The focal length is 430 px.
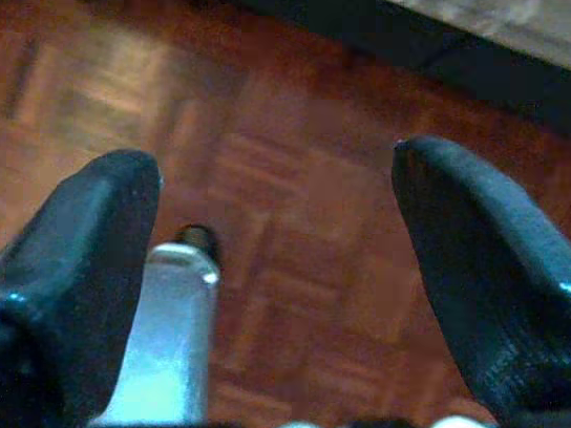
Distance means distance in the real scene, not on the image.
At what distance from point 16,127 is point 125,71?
189 millimetres

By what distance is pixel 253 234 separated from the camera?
679 millimetres

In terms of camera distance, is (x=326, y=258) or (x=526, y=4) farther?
(x=326, y=258)

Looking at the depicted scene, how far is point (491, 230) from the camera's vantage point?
6.5cm

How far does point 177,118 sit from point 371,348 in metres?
0.488

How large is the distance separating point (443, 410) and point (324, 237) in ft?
1.194

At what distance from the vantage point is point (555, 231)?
63 millimetres

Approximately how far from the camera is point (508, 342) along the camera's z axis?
63mm

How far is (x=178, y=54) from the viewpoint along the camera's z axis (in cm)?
64.0

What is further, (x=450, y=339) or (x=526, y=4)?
(x=526, y=4)

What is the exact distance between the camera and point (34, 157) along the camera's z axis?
2.107ft

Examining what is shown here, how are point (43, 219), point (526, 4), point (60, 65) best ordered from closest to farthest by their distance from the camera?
point (43, 219) < point (526, 4) < point (60, 65)

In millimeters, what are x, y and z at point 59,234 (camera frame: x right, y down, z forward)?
(-33, 3, 60)

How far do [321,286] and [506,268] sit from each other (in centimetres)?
64.1

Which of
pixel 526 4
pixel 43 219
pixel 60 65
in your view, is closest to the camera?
pixel 43 219

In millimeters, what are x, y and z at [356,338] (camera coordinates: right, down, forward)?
(117, 207, 705)

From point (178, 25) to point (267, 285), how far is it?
42.8cm

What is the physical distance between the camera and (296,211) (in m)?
0.679

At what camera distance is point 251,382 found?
711 millimetres

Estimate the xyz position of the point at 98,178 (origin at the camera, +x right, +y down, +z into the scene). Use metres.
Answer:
(-0.033, -0.006, 0.072)

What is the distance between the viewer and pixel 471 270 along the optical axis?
69 mm

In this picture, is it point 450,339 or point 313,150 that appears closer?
point 450,339
